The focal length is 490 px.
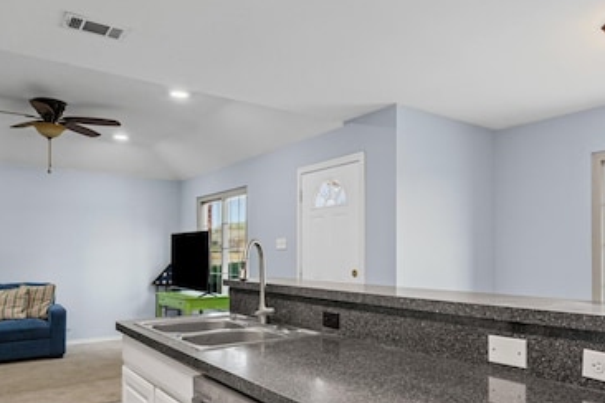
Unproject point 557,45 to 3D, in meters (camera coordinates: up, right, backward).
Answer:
(0.93, 1.53, -2.90)

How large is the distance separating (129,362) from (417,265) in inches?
99.4

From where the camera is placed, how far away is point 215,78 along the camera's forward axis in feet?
12.2

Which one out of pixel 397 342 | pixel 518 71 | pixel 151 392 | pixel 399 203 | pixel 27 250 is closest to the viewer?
pixel 397 342

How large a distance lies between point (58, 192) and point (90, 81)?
3.28 m

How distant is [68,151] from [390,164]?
4.66 meters

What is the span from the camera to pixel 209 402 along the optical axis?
1.55 m

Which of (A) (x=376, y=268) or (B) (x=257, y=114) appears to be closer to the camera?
(A) (x=376, y=268)

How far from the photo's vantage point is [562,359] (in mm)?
1259

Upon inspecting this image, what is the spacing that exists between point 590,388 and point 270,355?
101 centimetres

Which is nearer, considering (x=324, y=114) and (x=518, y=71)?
(x=518, y=71)

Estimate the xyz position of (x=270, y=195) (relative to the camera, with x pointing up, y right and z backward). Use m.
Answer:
(0.05, -0.35, -5.94)

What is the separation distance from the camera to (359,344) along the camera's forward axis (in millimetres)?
1886

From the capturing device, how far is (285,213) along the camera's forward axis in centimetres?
564

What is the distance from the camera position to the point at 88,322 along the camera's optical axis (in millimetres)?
7232

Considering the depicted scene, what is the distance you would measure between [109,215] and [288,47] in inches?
210

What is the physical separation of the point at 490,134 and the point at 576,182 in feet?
3.35

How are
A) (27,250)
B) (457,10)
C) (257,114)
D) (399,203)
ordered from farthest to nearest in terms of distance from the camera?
(27,250) > (257,114) > (399,203) > (457,10)

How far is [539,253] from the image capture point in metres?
4.30

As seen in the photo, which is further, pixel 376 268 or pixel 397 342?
pixel 376 268

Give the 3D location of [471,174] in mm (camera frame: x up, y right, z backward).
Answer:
(253, 1636, -4632)

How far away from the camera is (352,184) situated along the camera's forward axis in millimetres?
4617

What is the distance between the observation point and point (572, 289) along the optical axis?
4.02 metres
